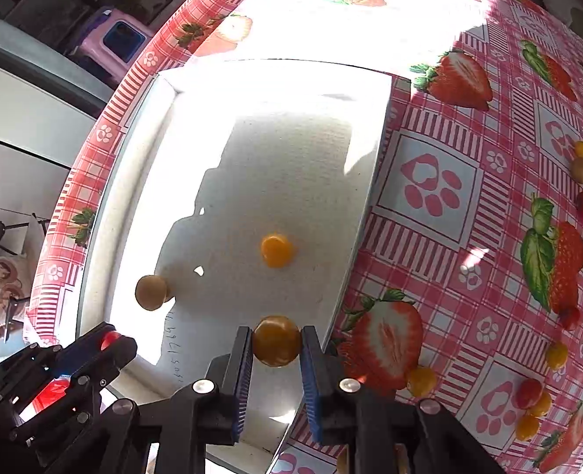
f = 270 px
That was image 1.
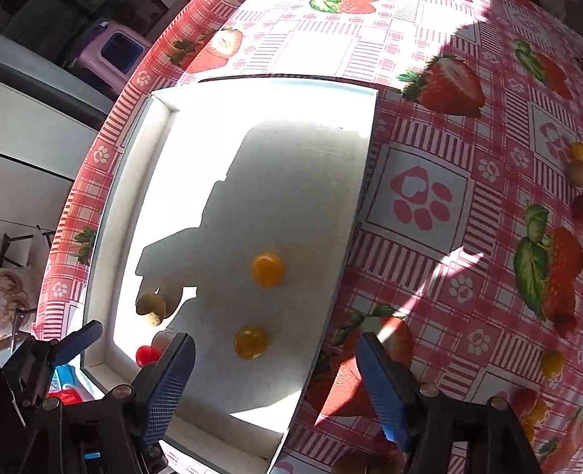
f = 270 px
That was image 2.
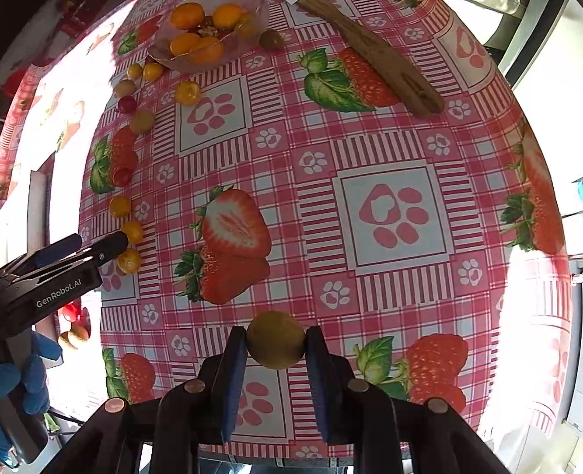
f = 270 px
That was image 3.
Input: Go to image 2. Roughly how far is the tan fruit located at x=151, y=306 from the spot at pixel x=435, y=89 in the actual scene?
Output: ~29.9 centimetres
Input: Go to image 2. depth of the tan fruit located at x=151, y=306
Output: ~18.3 centimetres
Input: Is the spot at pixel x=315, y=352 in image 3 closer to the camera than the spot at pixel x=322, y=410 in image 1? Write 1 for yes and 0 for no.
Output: 0
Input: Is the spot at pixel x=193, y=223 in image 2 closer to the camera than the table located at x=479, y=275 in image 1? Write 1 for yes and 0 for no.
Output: 0
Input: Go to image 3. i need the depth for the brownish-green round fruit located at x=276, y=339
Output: ~10.8 centimetres
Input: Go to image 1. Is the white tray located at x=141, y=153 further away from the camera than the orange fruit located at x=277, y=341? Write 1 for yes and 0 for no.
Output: 1
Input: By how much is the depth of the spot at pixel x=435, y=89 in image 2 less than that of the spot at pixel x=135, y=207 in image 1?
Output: 3.3 centimetres
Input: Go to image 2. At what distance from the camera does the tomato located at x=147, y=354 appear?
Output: ~18.2 centimetres
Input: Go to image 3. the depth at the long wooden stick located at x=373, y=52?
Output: ~18.4 centimetres
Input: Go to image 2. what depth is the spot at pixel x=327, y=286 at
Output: ~17.7 centimetres
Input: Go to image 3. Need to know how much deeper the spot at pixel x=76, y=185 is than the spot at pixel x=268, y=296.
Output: ~7.2 centimetres
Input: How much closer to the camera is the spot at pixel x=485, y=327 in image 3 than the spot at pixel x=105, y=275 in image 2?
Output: 6.3 centimetres
